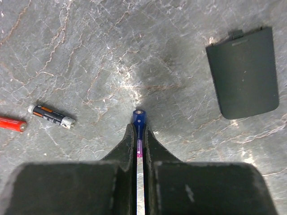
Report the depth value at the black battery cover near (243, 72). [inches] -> around 4.6 inches
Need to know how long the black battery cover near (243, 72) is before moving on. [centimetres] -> around 6.0 centimetres
